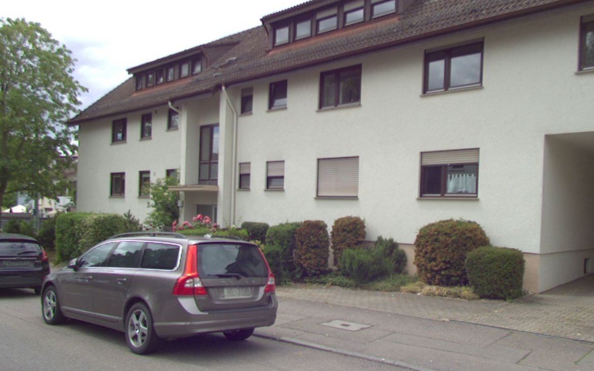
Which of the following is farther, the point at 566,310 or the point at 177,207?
the point at 177,207

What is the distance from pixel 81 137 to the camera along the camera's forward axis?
2924cm

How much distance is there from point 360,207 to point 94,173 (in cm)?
1851

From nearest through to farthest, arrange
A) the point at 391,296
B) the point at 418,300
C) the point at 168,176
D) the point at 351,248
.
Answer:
the point at 418,300 < the point at 391,296 < the point at 351,248 < the point at 168,176

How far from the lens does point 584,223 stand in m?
13.9

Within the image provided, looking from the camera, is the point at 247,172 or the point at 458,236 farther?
the point at 247,172

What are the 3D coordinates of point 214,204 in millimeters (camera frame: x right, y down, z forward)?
(-3234, 705, 19598)

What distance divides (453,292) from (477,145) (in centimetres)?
367

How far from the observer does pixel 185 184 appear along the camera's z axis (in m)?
20.3

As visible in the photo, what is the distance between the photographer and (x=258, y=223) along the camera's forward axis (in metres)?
17.8

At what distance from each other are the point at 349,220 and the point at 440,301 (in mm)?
4009

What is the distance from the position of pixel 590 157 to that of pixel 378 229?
21.3 feet

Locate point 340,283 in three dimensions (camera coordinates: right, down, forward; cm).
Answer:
(117, 254, 1325)

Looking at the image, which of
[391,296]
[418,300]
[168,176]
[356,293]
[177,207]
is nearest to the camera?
[418,300]

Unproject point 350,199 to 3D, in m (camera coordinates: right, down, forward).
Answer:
(1.61, 0.42, 15.04)

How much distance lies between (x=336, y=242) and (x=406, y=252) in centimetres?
196

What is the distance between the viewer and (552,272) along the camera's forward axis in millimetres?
11928

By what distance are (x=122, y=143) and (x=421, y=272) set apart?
61.9 feet

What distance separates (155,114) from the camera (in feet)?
77.8

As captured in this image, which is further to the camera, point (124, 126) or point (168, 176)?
point (124, 126)

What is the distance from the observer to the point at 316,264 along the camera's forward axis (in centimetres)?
1383

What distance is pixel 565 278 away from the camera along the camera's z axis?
41.8 feet

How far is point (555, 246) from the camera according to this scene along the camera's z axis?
39.4 feet
